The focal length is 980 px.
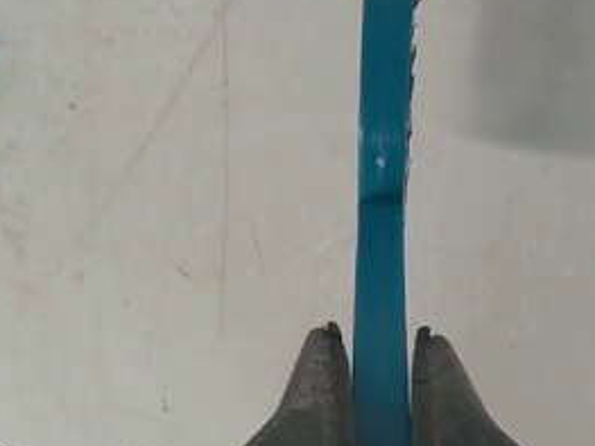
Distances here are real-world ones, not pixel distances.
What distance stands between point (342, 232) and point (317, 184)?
0.017 metres

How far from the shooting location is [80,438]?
42.3cm

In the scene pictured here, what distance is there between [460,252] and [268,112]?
8.0 cm

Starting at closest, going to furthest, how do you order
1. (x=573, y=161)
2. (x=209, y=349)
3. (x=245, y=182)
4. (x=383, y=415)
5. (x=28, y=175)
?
(x=383, y=415)
(x=573, y=161)
(x=245, y=182)
(x=209, y=349)
(x=28, y=175)

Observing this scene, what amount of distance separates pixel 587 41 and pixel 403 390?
16.5cm

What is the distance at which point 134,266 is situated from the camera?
0.378 meters

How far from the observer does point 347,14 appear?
0.294m

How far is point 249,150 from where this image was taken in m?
0.329

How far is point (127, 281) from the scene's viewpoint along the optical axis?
381mm

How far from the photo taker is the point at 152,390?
388mm

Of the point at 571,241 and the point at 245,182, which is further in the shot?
the point at 245,182

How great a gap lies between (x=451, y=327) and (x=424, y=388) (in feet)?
0.611

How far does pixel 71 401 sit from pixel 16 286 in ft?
0.177

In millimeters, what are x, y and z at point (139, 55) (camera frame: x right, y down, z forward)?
(-54, -58, 349)

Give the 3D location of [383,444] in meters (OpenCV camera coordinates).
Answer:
(0.009, 0.023, 0.099)

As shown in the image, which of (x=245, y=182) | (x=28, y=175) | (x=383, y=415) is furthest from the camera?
(x=28, y=175)

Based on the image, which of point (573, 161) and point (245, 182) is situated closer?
point (573, 161)

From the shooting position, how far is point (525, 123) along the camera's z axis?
266 millimetres

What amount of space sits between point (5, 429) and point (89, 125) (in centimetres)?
16.3

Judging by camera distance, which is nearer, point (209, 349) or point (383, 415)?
point (383, 415)

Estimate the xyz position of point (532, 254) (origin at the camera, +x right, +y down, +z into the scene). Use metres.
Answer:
(0.067, 0.009, 0.274)

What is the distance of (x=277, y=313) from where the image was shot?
1.112 ft

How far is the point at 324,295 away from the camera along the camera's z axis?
323mm
